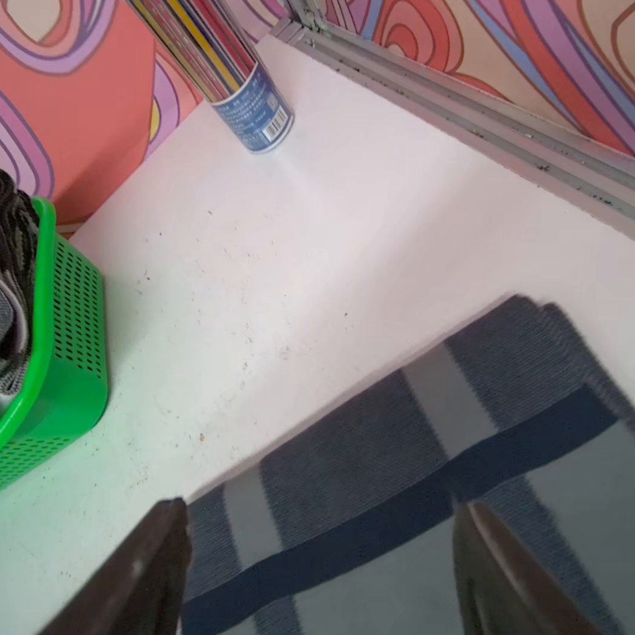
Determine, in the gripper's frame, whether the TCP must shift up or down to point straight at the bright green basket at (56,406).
Down
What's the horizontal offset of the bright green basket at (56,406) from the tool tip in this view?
Left 23.1 cm
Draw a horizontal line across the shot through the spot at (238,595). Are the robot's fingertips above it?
Yes
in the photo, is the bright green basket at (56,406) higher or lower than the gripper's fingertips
Higher
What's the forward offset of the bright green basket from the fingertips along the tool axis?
20.0 cm
